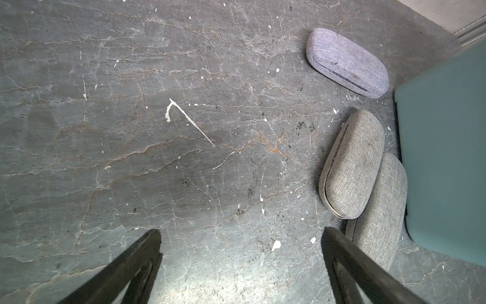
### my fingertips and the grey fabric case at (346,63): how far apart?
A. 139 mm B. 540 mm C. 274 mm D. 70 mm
C

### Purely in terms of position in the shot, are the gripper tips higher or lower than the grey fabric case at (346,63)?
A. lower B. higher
A

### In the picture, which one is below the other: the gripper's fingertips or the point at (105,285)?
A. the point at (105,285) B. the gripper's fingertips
A

